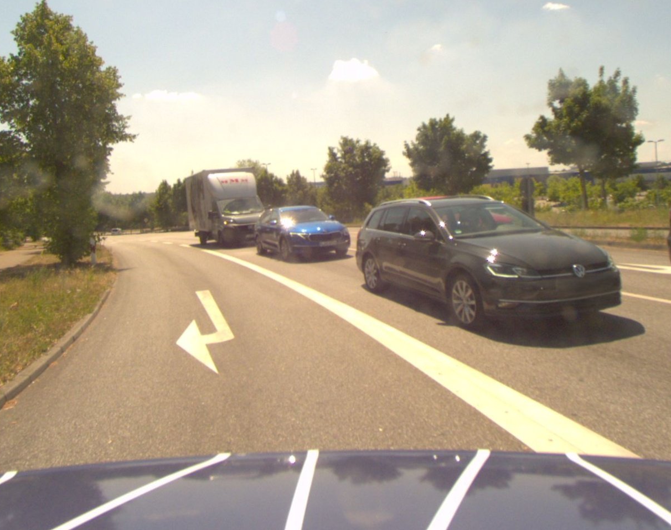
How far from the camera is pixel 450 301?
6037 millimetres

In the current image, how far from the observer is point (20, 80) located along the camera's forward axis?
14.2m

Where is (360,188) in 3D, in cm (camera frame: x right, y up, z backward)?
(234, 761, -4921)

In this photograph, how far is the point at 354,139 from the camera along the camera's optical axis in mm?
49794

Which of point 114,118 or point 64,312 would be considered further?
point 114,118

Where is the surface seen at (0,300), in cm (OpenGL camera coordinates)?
(-614, -63, -909)

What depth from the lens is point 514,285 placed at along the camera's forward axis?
5425mm

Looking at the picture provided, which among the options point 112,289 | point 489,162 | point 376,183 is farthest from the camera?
point 376,183

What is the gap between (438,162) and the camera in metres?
41.7

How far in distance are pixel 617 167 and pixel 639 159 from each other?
143cm

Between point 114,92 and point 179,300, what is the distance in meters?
9.63

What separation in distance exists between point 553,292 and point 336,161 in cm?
4616

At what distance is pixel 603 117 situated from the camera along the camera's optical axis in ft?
87.2

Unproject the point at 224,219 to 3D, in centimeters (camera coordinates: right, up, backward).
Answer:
(-445, 186, -1973)

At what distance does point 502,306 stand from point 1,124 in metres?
15.6

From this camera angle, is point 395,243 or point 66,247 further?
point 66,247

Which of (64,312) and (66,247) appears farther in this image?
(66,247)

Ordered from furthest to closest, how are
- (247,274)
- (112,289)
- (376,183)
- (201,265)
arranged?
(376,183) > (201,265) > (247,274) > (112,289)

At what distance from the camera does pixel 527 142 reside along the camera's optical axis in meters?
29.5

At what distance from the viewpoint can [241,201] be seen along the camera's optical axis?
810 inches

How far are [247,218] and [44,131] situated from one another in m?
7.73

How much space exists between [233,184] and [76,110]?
742cm

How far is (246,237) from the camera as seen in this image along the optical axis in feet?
63.1
